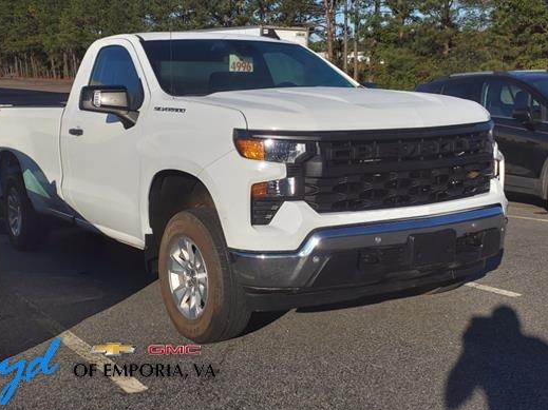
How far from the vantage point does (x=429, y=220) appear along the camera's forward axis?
4.03 meters

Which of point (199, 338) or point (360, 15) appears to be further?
point (360, 15)

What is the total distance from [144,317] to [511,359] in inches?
94.2

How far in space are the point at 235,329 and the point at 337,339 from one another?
689 millimetres

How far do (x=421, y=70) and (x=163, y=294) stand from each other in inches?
1424

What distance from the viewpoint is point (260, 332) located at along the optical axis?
461 centimetres

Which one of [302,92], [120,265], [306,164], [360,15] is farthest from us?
[360,15]

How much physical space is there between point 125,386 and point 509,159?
633cm

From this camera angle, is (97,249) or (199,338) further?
(97,249)

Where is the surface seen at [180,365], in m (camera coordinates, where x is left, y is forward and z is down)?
(0.54, 4.11, 0.92)

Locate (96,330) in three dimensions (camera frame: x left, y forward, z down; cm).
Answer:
(117, 471, 83)

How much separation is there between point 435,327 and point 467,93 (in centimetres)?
541

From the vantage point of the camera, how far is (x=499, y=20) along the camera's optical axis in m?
31.8

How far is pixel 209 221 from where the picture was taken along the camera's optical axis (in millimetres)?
4085

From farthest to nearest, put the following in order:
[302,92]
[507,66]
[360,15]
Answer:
1. [360,15]
2. [507,66]
3. [302,92]

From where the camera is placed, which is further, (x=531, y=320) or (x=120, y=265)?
(x=120, y=265)

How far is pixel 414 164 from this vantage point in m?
4.03

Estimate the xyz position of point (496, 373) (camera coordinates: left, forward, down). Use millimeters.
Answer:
(-1217, 3951, 923)

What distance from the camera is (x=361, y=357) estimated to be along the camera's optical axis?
13.7ft

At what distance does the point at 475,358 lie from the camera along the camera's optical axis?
4.17 metres

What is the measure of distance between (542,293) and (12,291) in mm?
4075

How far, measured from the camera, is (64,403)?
3.66 m

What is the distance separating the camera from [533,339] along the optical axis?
446 cm
